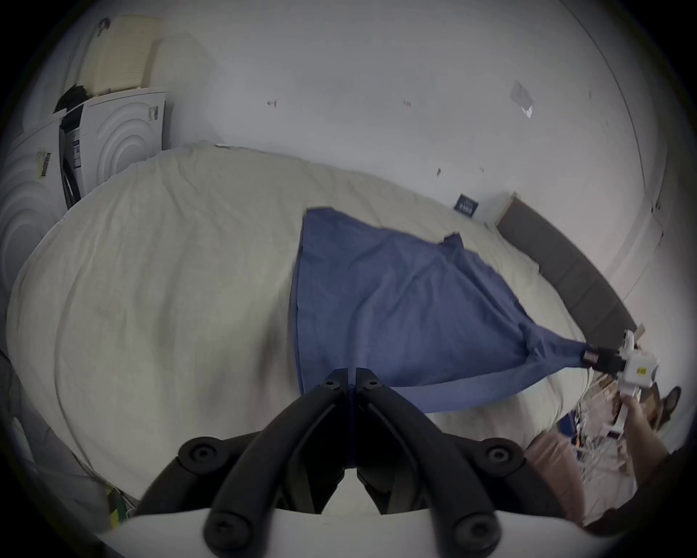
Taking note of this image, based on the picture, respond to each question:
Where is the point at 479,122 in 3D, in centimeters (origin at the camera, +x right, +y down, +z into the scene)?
(74.8, -90.7, 80.3)

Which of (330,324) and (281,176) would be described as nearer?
(330,324)

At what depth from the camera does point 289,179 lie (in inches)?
23.61

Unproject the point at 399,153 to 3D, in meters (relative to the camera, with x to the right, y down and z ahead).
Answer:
(0.271, -0.686, 0.965)

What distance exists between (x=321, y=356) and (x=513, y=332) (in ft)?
1.372

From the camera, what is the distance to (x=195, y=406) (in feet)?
0.470

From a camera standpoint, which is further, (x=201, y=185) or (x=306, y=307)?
(x=201, y=185)

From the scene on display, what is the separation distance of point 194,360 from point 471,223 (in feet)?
4.184

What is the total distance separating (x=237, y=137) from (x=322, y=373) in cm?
119.8

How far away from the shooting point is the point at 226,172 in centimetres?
52.2

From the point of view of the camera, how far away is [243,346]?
20.9cm

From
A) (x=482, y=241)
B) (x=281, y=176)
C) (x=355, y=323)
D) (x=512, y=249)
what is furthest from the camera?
(x=512, y=249)

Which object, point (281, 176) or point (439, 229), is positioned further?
point (439, 229)

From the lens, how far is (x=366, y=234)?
448 millimetres

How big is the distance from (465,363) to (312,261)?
30.1 cm

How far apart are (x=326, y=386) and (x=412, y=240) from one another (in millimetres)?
485

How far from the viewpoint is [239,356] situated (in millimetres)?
199

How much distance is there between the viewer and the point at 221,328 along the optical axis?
21.3cm

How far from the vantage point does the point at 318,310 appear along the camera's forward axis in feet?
0.885

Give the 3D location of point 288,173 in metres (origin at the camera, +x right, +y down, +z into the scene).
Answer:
(-0.212, -0.370, 0.642)

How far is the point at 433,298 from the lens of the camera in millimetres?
367

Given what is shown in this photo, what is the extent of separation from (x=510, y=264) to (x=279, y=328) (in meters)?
0.988

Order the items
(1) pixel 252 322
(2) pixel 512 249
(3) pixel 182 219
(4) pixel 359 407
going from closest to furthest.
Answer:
(4) pixel 359 407 → (1) pixel 252 322 → (3) pixel 182 219 → (2) pixel 512 249
